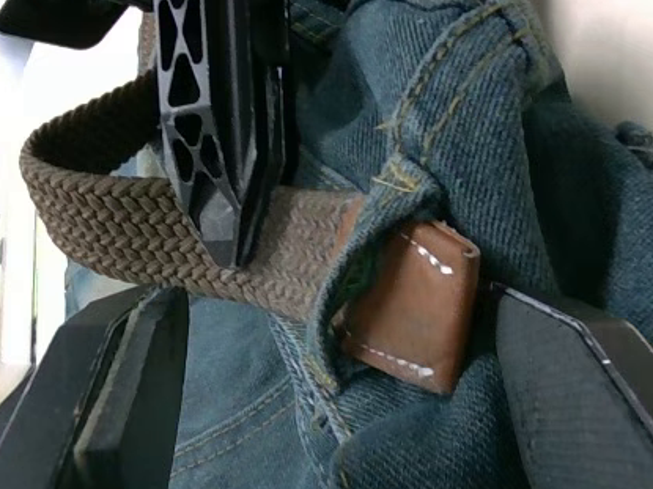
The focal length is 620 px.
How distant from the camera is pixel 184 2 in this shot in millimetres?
140

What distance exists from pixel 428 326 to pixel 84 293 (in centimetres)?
34.9

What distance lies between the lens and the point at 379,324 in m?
0.106

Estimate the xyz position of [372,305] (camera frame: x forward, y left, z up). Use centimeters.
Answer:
(10.7, -0.8, -1.1)

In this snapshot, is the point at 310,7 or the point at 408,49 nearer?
the point at 408,49

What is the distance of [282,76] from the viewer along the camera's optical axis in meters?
0.149

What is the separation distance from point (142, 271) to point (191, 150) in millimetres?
37

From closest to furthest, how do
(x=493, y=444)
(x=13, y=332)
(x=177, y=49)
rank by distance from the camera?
(x=493, y=444), (x=177, y=49), (x=13, y=332)

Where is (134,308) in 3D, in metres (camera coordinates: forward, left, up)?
(0.076, 0.024, -0.008)

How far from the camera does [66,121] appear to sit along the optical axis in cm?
18.4

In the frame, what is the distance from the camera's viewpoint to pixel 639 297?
4.01 inches

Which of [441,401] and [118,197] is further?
[118,197]

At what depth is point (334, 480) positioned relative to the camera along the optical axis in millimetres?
84

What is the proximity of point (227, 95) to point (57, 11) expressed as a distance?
0.236 feet

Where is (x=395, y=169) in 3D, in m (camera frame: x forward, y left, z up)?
(0.101, -0.011, 0.012)

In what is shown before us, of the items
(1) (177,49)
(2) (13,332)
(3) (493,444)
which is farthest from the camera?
(2) (13,332)

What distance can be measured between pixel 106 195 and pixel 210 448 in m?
0.106

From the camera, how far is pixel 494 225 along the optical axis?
0.096 meters

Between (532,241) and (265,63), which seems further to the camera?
(265,63)

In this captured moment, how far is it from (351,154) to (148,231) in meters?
0.056

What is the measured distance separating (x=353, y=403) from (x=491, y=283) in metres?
0.036

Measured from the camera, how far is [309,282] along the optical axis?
135 millimetres

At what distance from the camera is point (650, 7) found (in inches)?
4.72
